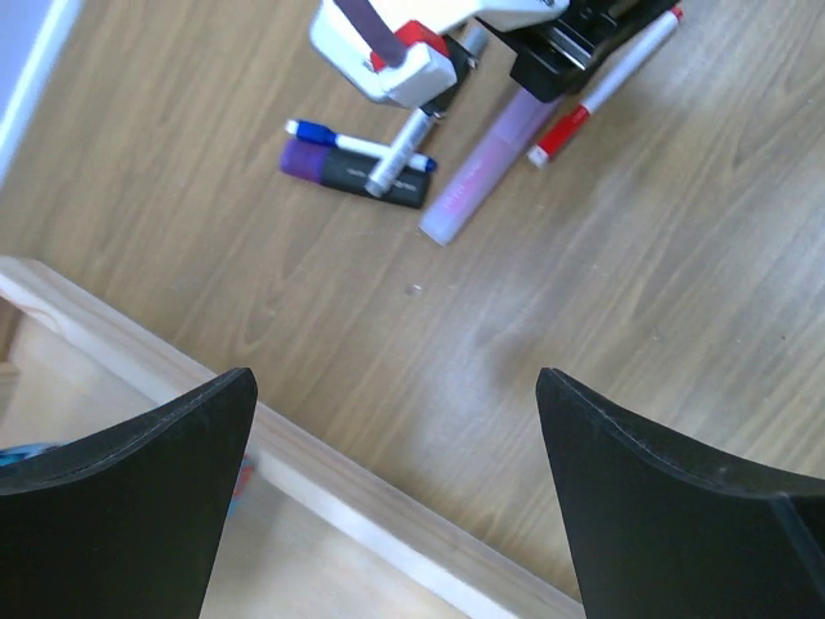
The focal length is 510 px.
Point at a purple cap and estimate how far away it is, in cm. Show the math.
Position in the image: (302, 157)
Opposite edges: (298, 177), (309, 143)
Size in the image = √((309 - 298)² + (177 - 143)²) = 36 px
True size ≈ 2.5 cm
Depth = focal length · true size / size in the image = 510 · 2.5 / 36 = 35.4 cm
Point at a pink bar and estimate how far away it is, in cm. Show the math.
Position in the image: (525, 115)
Opposite edges: (474, 151), (503, 174)
Size in the image = √((503 - 474)² + (174 - 151)²) = 37 px
True size ≈ 2.3 cm
Depth = focal length · true size / size in the image = 510 · 2.3 / 37 = 31.7 cm
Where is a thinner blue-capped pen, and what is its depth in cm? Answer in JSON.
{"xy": [311, 132], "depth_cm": 34.5}
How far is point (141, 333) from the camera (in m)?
0.401
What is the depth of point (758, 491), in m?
0.060
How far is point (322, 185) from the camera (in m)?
0.347
